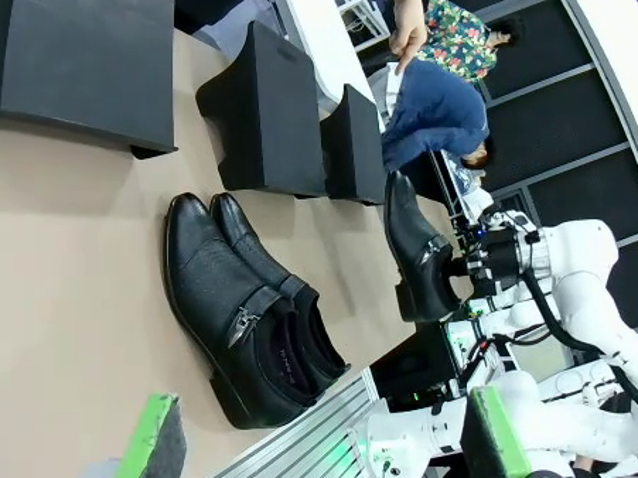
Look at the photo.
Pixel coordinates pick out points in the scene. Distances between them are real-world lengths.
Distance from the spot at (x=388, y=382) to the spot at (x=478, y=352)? 0.46 m
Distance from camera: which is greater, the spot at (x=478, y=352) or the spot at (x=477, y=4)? the spot at (x=477, y=4)
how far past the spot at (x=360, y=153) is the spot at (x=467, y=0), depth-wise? 4.01 m
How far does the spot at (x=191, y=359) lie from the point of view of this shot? 0.51 m
